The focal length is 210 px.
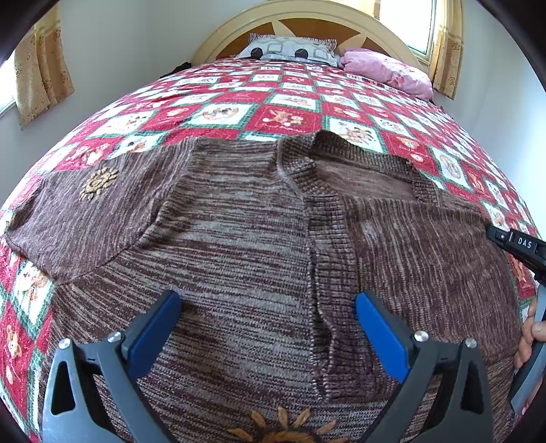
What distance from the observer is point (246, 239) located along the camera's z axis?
0.413 feet

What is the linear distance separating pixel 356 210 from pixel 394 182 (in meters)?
0.09

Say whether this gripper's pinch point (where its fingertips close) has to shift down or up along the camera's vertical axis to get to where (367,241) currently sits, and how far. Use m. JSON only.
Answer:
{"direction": "up", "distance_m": 0.029}

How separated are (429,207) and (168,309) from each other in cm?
21.0

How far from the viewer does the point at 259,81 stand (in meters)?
0.47

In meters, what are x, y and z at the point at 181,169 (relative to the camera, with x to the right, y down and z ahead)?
(-0.075, -0.056, 0.167)

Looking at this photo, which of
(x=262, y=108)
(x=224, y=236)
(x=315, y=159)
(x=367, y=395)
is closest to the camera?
(x=367, y=395)

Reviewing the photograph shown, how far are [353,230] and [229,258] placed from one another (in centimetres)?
7.9

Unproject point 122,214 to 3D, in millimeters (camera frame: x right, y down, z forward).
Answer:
(-116, -14, 138)

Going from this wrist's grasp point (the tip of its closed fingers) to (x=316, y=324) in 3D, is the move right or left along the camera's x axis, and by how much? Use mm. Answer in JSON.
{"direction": "right", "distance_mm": 25}

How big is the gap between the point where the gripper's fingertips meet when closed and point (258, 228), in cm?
3.8

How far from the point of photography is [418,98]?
71.6cm

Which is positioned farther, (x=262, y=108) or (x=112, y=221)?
(x=262, y=108)

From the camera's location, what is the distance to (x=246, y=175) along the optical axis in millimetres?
165

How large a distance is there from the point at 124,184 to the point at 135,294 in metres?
0.12

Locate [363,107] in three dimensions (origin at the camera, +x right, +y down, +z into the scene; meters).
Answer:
(0.213, -0.277, 0.365)

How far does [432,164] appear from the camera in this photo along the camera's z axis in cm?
22.3

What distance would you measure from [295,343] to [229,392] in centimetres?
4.0

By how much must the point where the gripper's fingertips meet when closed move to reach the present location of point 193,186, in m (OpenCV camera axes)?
(-0.057, -0.070, 0.023)

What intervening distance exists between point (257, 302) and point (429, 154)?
1.102ft

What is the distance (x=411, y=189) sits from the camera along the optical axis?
17.4cm

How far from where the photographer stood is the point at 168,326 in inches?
3.35

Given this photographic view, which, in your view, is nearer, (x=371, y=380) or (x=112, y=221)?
(x=371, y=380)

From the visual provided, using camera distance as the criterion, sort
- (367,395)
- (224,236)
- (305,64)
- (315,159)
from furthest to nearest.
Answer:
(305,64) → (315,159) → (224,236) → (367,395)

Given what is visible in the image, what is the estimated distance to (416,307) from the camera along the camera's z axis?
3.71 inches

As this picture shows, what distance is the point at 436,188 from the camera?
16.6 centimetres

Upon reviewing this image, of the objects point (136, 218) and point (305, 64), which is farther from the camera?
point (305, 64)
